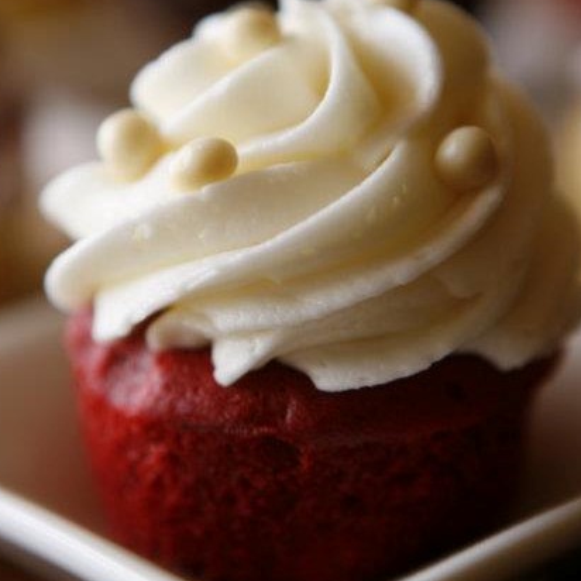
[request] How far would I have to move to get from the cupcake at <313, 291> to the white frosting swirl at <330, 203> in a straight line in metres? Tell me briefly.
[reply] It comes to 0.008 m.
